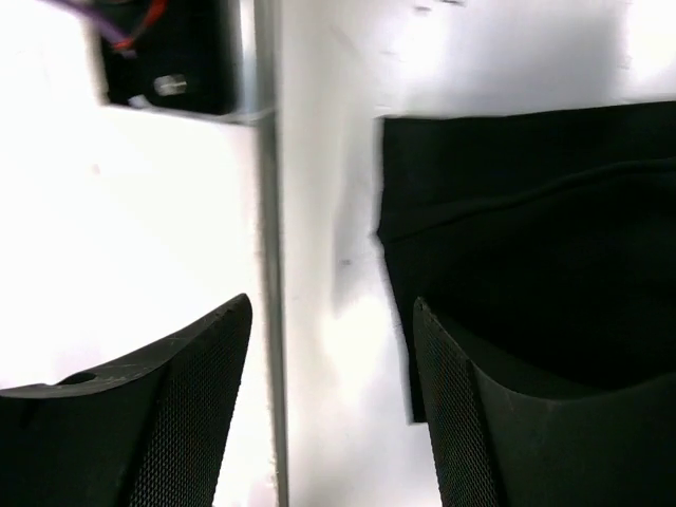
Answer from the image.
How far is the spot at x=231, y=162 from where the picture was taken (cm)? around 24.3 cm
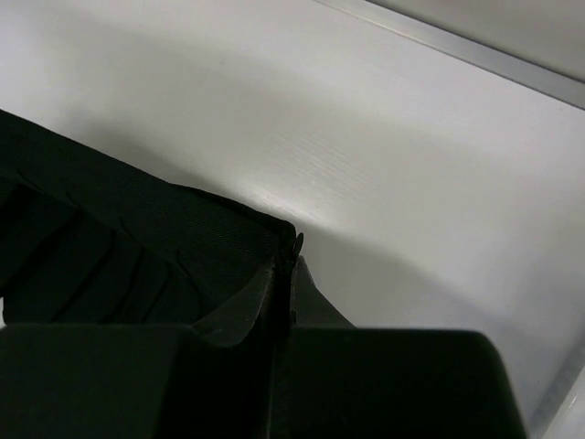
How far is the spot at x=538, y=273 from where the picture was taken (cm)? around 30.8 cm
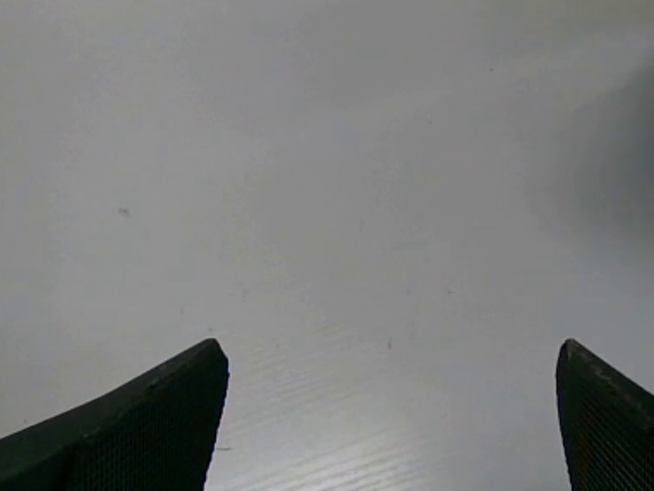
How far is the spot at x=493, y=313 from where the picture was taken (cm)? around 41.3 cm
